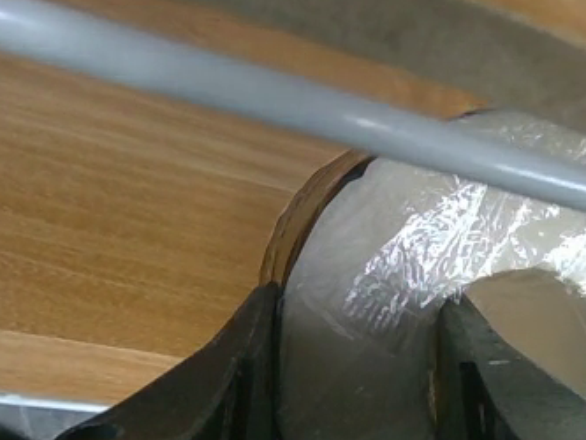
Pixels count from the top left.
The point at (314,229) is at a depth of 13.3 centimetres.
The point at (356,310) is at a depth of 13.1 centimetres.
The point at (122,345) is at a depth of 25.7 centimetres.
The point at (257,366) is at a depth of 10.5 centimetres.
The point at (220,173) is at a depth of 29.0 centimetres.
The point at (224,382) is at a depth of 9.3 centimetres.
